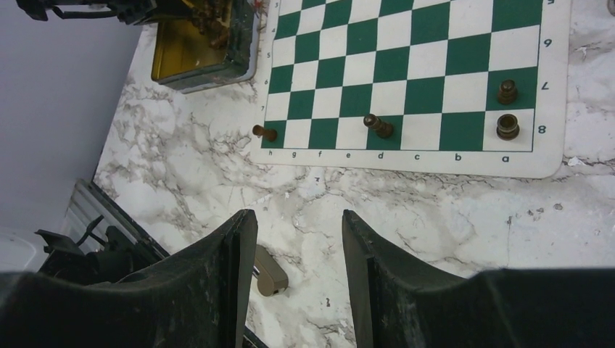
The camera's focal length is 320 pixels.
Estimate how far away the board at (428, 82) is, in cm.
35.7
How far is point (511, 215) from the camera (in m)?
0.263
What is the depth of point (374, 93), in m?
0.341
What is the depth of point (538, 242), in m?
0.251
